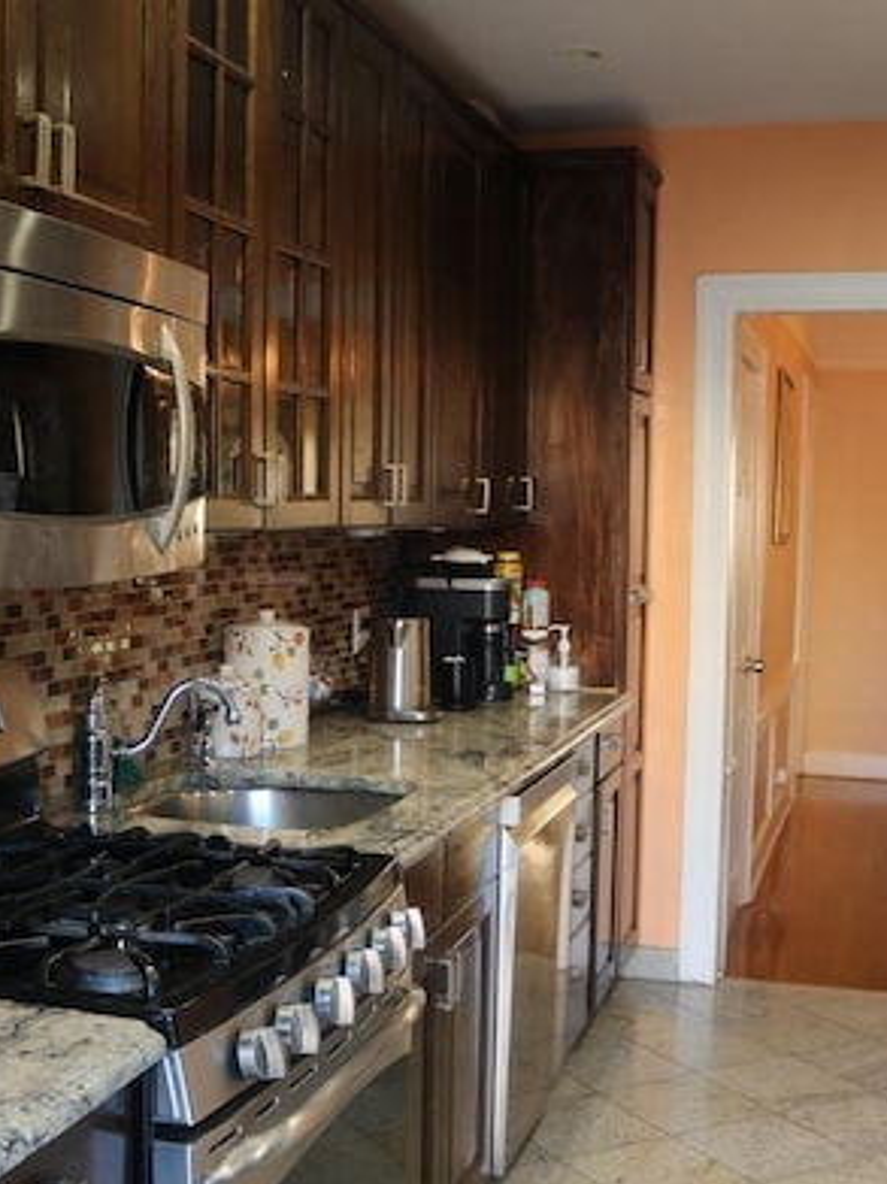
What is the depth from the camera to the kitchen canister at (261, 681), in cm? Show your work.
Edge pixels: (263, 609), (267, 752)
Real size across the view ≈ 29.4 cm
Size in pixels = √((267 - 263)² + (752 - 609)²) = 143 px
Focal length ≈ 1520 px
Depth = focal length × real size / size in pixels = 1520 × 29.4 / 143 = 312.5 cm
